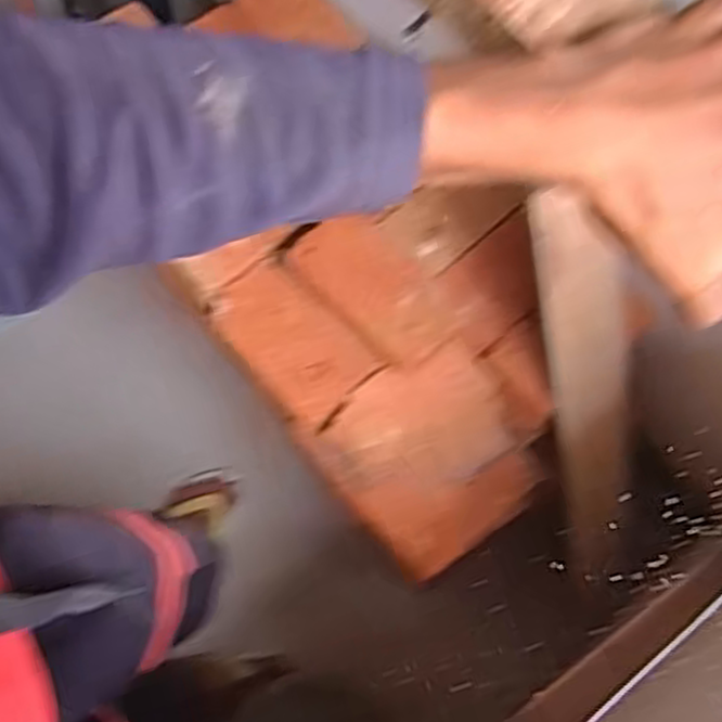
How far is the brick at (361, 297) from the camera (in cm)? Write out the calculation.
Edges: (313, 228), (436, 351)
Real size ≈ 19.8 cm
Apparent size = sqrt((436 - 313)^2 + (351 - 228)^2) = 174 px
Focal length ≈ 810 px
Depth = focal length * real size / apparent size = 810 * 19.8 / 174 = 92.2 cm
